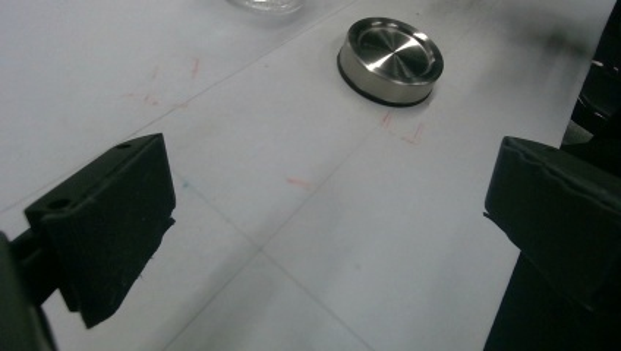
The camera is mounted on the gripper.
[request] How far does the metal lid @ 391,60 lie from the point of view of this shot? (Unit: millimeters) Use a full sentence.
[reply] The depth of the metal lid @ 391,60 is 216mm.
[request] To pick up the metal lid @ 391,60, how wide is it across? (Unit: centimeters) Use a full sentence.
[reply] The real width of the metal lid @ 391,60 is roughly 6.6cm.
